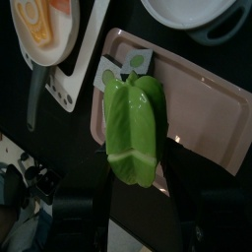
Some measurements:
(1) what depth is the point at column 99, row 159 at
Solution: 10.2 centimeters
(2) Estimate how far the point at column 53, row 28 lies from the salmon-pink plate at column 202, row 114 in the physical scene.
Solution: 24.7 centimeters
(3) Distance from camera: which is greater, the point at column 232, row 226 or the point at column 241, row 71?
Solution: The point at column 241, row 71
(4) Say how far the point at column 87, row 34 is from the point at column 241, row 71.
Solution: 21.3 centimeters
